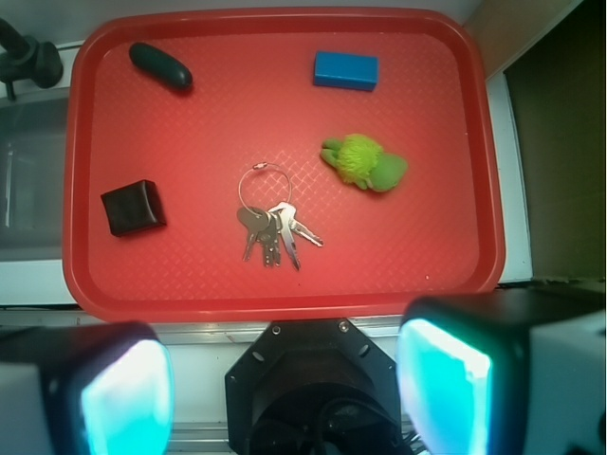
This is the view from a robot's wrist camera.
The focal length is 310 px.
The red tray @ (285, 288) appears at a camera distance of 28.8 centimeters.
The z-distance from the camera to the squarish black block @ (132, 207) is 27.3 centimeters.
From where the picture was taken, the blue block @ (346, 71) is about 29.4 centimeters away.
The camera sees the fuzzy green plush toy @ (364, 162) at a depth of 26.7 centimeters.
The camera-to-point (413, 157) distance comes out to 30.0 centimeters.
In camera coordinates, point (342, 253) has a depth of 29.1 centimeters.
